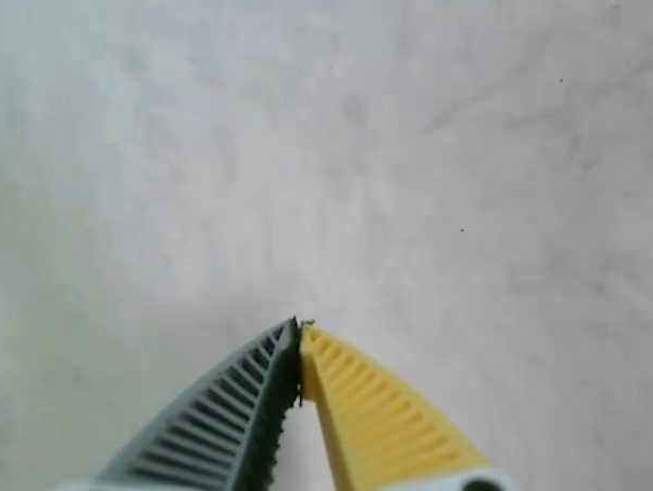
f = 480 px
Question: As seen in the photo, which lies farther from the camera: pixel (339, 48) or pixel (375, 337)?
Answer: I think pixel (339, 48).

Question: Is pixel (141, 191) at less than 10cm from the camera? Reply YES or NO.
Answer: NO

Question: Where along the depth axis is pixel (128, 313), counting from the camera? Roughly is fine.
Answer: The camera is 16cm from pixel (128, 313).

